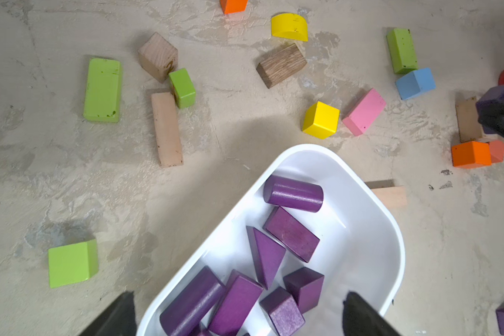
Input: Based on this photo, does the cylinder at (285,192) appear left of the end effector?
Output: No
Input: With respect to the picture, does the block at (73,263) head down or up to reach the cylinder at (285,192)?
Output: Up
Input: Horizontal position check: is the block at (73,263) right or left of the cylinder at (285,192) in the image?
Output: Left
